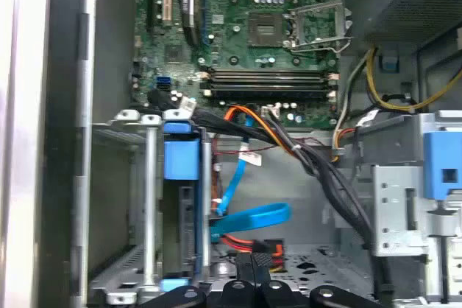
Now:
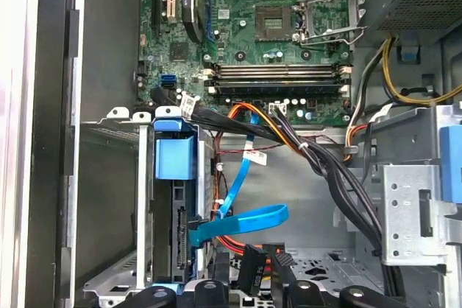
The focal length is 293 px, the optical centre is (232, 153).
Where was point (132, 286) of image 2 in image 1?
[139, 282]
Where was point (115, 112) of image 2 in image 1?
[124, 114]
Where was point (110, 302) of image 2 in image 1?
[119, 298]
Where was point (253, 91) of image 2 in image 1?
[247, 95]
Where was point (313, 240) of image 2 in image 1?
[302, 237]
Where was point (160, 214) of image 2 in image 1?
[168, 213]
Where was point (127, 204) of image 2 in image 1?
[122, 204]
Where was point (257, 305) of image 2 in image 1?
hidden
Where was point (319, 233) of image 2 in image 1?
[307, 230]
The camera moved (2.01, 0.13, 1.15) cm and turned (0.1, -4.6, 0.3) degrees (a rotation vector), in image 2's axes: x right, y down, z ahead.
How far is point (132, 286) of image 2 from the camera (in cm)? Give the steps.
Match in image 1: (139, 282)
Lens distortion: small
With the camera's turn undone = (139, 282) rotated by (-0.1, 4.6, -0.3) degrees = (165, 280)
Shift in x = 165 - 132 = 33 px
Pixels from centre = 165 - 232 = -67 px
Depth = (focal length · move right - pixels from centre · move ahead) / shift = (293 · 2.01 - (-67) · 1.15) / 33 = (588.93 - (-77.05)) / 33 = 665.98 / 33 = 20.2 cm
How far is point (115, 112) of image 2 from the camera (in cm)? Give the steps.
Match in image 1: (124, 114)
Lens distortion: small
With the camera's turn undone = (124, 114) rotated by (-0.1, 4.6, -0.3) degrees = (150, 116)
Shift in x = 150 - 115 = 35 px
Pixels from centre = 150 - 232 = -82 px
Depth = (focal length · move right - pixels from centre · move ahead) / shift = (293 · 2.01 - (-82) · 1.15) / 35 = (588.93 - (-94.3)) / 35 = 683.23 / 35 = 19.5 cm
